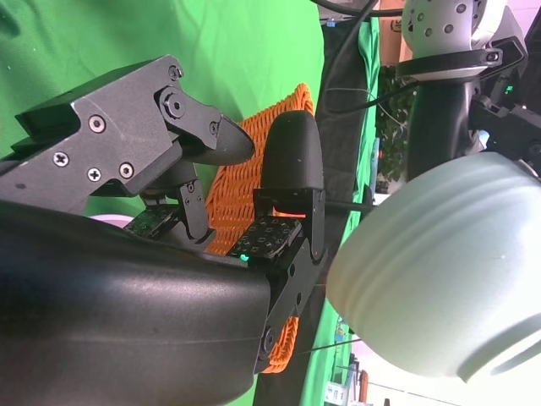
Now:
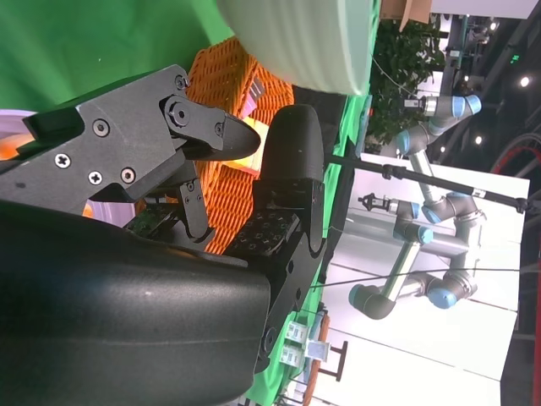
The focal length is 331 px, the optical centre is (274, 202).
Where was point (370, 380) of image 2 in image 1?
out of view
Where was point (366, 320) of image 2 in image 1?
[400, 371]
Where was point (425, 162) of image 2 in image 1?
hidden
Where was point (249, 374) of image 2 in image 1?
on the gripper
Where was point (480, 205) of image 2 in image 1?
hidden
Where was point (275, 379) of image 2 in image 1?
out of view
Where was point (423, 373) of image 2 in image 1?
out of view
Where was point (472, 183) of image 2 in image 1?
hidden
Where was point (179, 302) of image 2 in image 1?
on the gripper
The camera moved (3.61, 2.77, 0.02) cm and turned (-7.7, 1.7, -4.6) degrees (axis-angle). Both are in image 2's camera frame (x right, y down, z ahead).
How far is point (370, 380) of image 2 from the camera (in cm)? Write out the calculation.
Same point in image 1: out of view, so can't triangulate
Estimated depth ≈ 172.8 cm
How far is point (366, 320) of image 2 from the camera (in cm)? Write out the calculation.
Same point in image 1: (400, 371)
Lens distortion: small
Without the rotation = (400, 371) rotated by (7.7, -1.7, 4.6) degrees = (371, 325)
Parallax in x = 371 − 366 = 5 px, too small to triangulate
Estimated depth ≈ 184.8 cm
